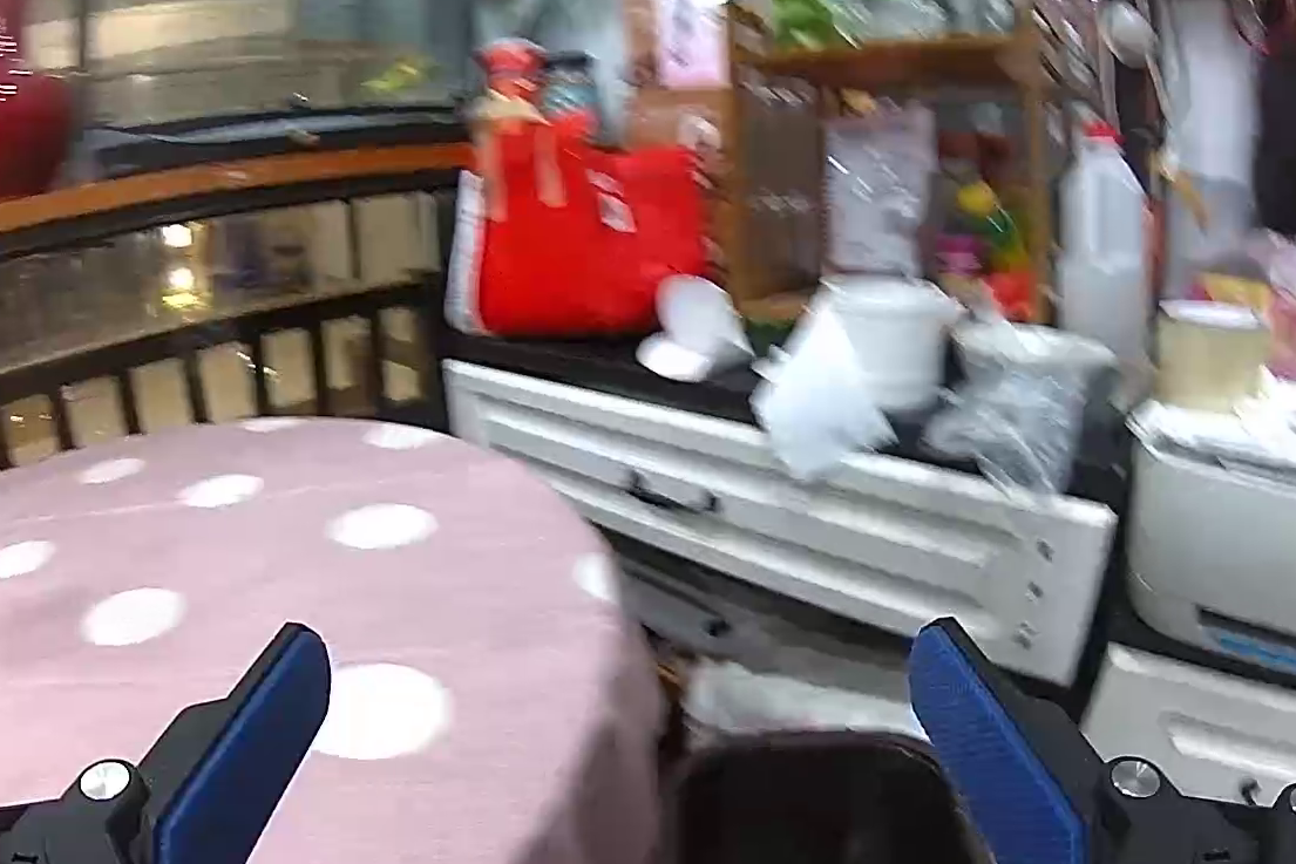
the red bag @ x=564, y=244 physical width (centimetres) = 21.5
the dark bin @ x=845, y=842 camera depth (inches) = 19.3
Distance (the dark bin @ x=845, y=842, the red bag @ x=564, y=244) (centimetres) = 65.5
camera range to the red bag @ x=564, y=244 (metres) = 0.780
